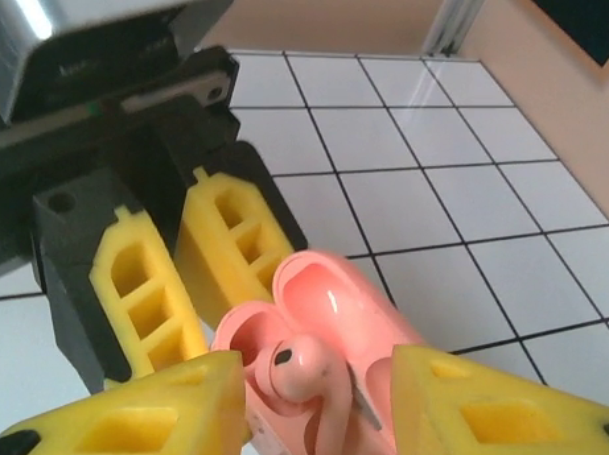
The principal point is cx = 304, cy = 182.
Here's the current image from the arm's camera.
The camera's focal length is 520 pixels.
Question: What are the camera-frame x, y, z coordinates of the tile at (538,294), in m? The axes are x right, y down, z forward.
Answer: (0.214, 0.103, 0.475)

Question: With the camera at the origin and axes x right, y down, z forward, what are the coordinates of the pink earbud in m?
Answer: (-0.001, 0.040, 0.110)

